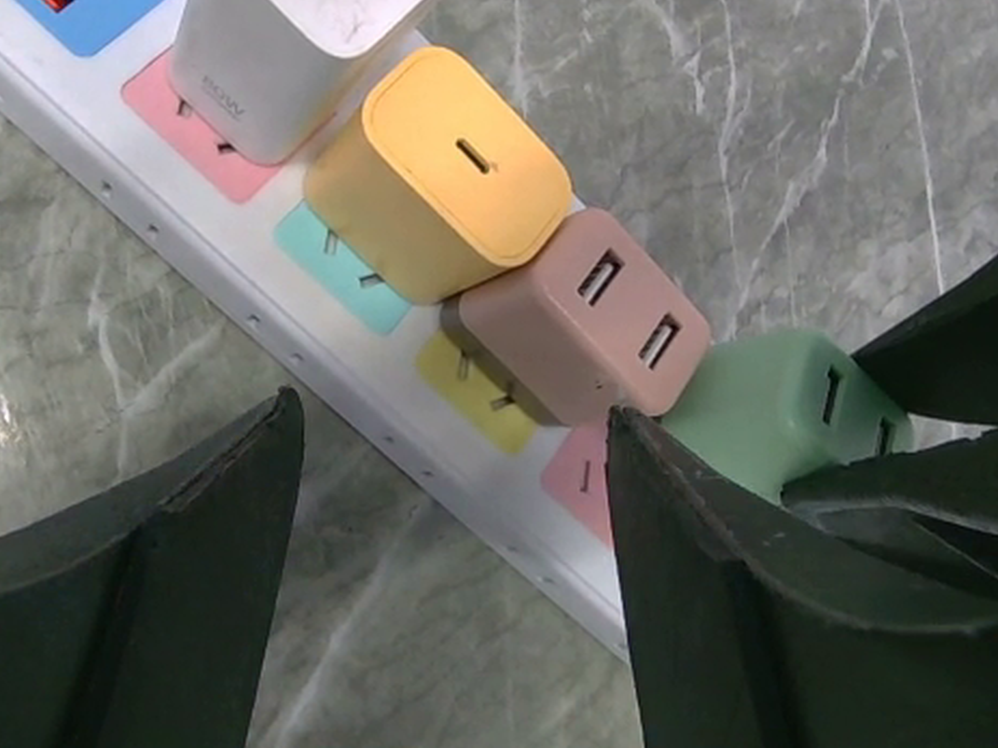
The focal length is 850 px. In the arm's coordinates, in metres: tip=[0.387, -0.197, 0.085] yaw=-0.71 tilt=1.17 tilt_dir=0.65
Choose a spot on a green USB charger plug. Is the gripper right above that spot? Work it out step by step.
Green USB charger plug: at (779, 406)
Where the gripper would land: (339, 448)
Error right in the image ≈ 0.058 m
Error up in the image ≈ 0.005 m
Image right, in the arm's axes = (cos(yaw), sin(yaw)) = (cos(-0.71), sin(-0.71)) = (0.758, -0.652)
Image up, in the arm's axes = (-sin(yaw), cos(yaw)) = (0.652, 0.758)
Move = error right × image right + error up × image up = 0.058 × (0.758, -0.652) + 0.005 × (0.652, 0.758) = (0.047, -0.034) m
New position = tip + move = (0.387, -0.197) + (0.047, -0.034) = (0.434, -0.231) m
Distance to move = √(0.047² + (-0.034)²) = 0.058 m
Lined up (within 0.02 m)? 0.058 ≥ 0.02, so no
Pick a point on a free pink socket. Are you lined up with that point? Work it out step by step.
Free pink socket: at (147, 93)
Where the gripper would land: (339, 448)
Error right in the image ≈ -0.055 m
Error up in the image ≈ 0.067 m
Image right, in the arm's axes = (cos(yaw), sin(yaw)) = (cos(-0.71), sin(-0.71)) = (0.758, -0.652)
Image up, in the arm's axes = (-sin(yaw), cos(yaw)) = (0.652, 0.758)
Move = error right × image right + error up × image up = -0.055 × (0.758, -0.652) + 0.067 × (0.652, 0.758) = (0.002, 0.087) m
New position = tip + move = (0.387, -0.197) + (0.002, 0.087) = (0.389, -0.110) m
Distance to move = √(0.002² + 0.087²) = 0.087 m
Lined up (within 0.02 m)? 0.087 ≥ 0.02, so no
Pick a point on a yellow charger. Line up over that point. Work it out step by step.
Yellow charger: at (438, 184)
Where the gripper would land: (339, 448)
Error right in the image ≈ -0.006 m, ignoring height (the point only appears right of the landing spot because of the viewpoint)
Error up in the image ≈ 0.042 m
Image right, in the arm's axes = (cos(yaw), sin(yaw)) = (cos(-0.71), sin(-0.71)) = (0.758, -0.652)
Image up, in the arm's axes = (-sin(yaw), cos(yaw)) = (0.652, 0.758)
Move = error right × image right + error up × image up = -0.006 × (0.758, -0.652) + 0.042 × (0.652, 0.758) = (0.023, 0.036) m
New position = tip + move = (0.387, -0.197) + (0.023, 0.036) = (0.410, -0.161) m
Distance to move = √(0.023² + 0.036²) = 0.043 m
Lined up before moving (within 0.02 m)? 0.043 ≥ 0.02, so no
